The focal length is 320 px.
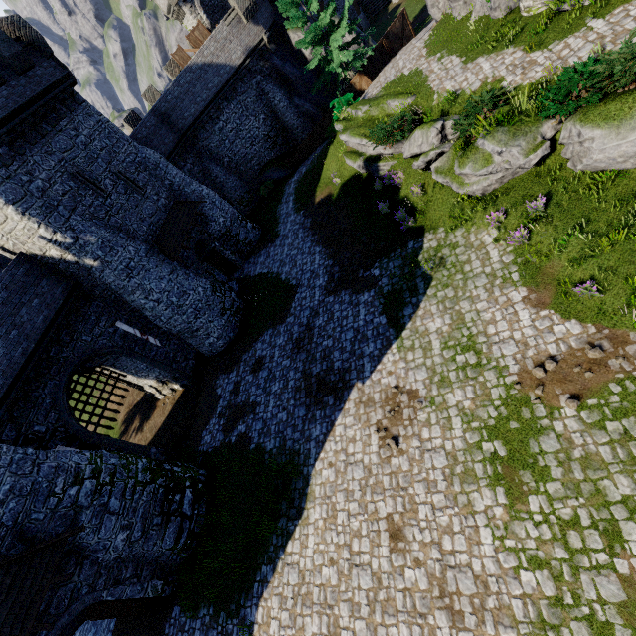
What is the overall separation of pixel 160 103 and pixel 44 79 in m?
9.18

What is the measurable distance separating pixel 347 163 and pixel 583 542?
67.4 feet

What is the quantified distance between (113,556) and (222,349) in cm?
1137

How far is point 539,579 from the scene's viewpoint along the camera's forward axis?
6906mm

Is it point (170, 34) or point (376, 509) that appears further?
point (170, 34)

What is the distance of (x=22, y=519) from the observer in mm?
10633

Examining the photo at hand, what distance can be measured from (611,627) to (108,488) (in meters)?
15.1

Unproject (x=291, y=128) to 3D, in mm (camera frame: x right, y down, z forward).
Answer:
(-2394, -17208, 28906)

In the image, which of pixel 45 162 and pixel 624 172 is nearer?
pixel 624 172

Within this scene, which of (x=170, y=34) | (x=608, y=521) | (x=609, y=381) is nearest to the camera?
(x=608, y=521)

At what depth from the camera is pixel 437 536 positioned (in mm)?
8406

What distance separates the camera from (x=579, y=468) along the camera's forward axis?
737cm

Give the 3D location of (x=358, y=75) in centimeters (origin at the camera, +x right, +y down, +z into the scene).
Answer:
(303, -1828, 2392)

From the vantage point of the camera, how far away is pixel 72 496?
11562mm

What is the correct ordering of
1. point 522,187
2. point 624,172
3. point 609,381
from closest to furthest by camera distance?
1. point 609,381
2. point 624,172
3. point 522,187

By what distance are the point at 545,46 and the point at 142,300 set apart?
852 inches

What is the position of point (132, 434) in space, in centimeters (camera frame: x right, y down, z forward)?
(-1378, 868, 2364)

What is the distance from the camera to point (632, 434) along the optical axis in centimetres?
711

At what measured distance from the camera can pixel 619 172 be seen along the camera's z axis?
9.40 metres

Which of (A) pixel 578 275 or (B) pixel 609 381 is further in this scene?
(A) pixel 578 275

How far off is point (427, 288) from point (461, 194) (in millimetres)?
4327

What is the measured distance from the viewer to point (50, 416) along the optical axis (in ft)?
49.0

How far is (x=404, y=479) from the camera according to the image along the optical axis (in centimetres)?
960
